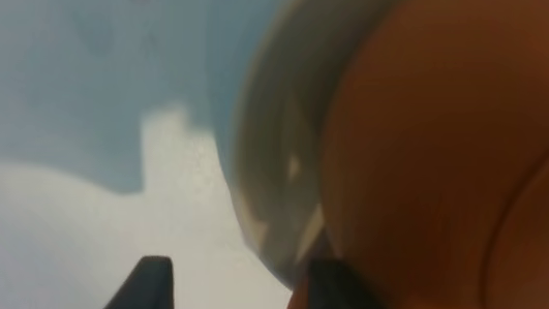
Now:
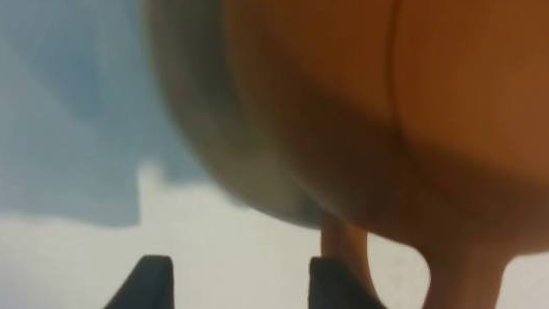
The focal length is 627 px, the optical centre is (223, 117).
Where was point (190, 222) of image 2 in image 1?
[258, 301]
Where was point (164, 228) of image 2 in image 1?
[235, 304]
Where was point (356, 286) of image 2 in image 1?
on the gripper
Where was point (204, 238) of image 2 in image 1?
out of view
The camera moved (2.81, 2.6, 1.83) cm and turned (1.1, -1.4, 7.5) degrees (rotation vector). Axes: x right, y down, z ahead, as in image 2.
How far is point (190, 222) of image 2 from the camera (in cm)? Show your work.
Match in image 1: (258, 301)
Lens distortion: small
With the camera's turn undone = (258, 301) rotated by (-1.1, 1.4, -7.5) degrees = (298, 307)
Parallax in x = 298 - 190 = 108 px
Pixels from centre = 298 - 223 = 75 px
Depth = (focal length * move right - pixels from centre * move ahead) / parallax = (627 * 2.81 - 75 * 1.83) / 108 = (1761.87 - 137.25) / 108 = 1624.62 / 108 = 15.0 cm
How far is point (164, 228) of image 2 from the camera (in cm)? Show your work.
Match in image 1: (235, 304)
Lens distortion: small
With the camera's turn undone = (235, 304) rotated by (-1.1, 1.4, -7.5) degrees = (276, 313)
Parallax in x = 276 - 164 = 112 px
Pixels from centre = 276 - 223 = 53 px
Depth = (focal length * move right - pixels from centre * move ahead) / parallax = (627 * 2.81 - 53 * 1.83) / 112 = (1761.87 - 96.99) / 112 = 1664.88 / 112 = 14.9 cm
